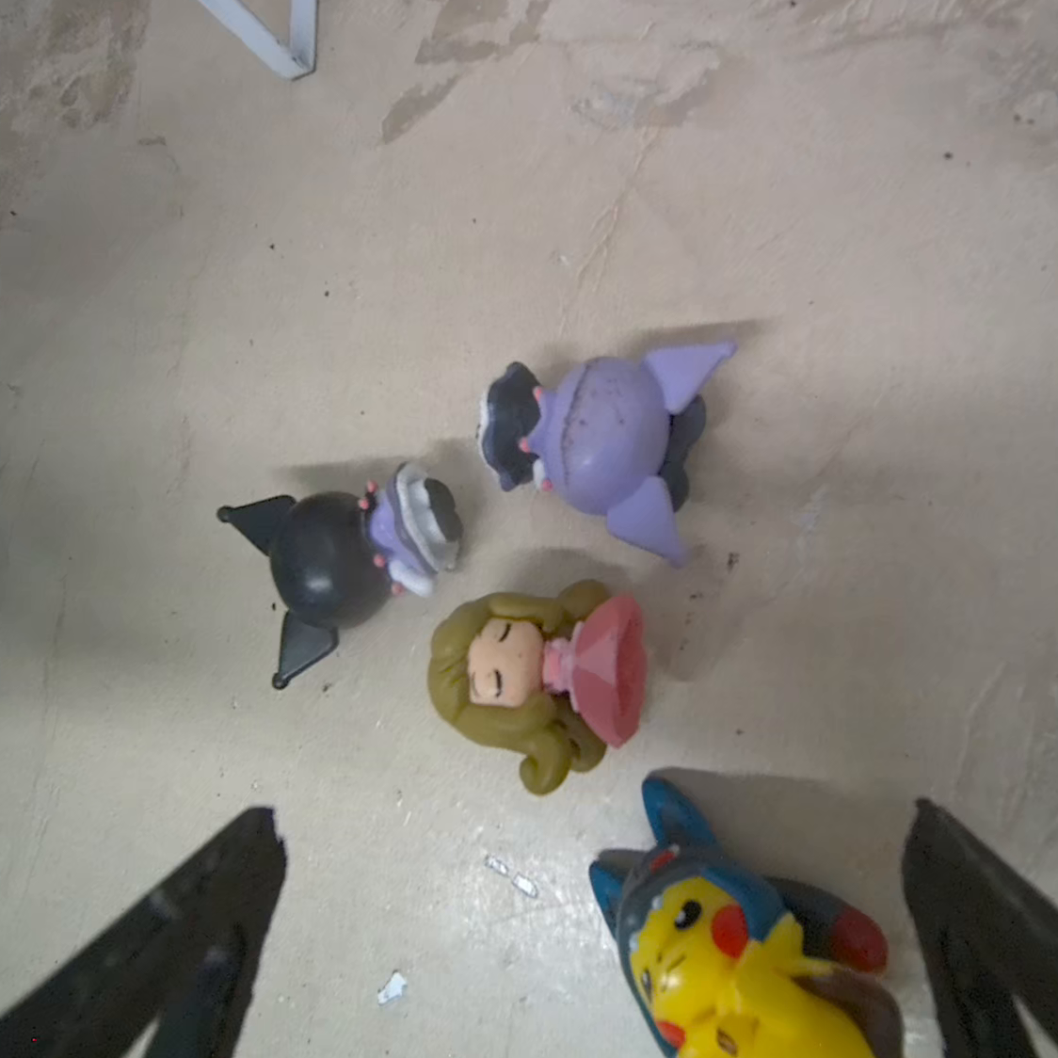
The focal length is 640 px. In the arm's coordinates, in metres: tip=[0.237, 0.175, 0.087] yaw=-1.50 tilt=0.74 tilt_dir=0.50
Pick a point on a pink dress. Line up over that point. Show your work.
Pink dress: at (594, 665)
Spot straight below the gripper: (689, 756)
Error right in the image ≈ -0.013 m
Error up in the image ≈ 0.023 m
Image right, in the arm's axes = (cos(yaw), sin(yaw)) = (cos(-1.50), sin(-1.50)) = (0.071, -0.997)
Image up, in the arm's axes = (-sin(yaw), cos(yaw)) = (0.997, 0.071)
Move = error right · image right + error up · image up = -0.013 · (0.071, -0.997) + 0.023 · (0.997, 0.071) = (0.022, 0.015) m
Goal = tip + move = (0.237, 0.175) + (0.022, 0.015) = (0.259, 0.190) m
Length of the move = √(0.022² + 0.015²) = 0.027 m
Lined up before the move (within 0.02 m)? 0.027 ≥ 0.02, so no
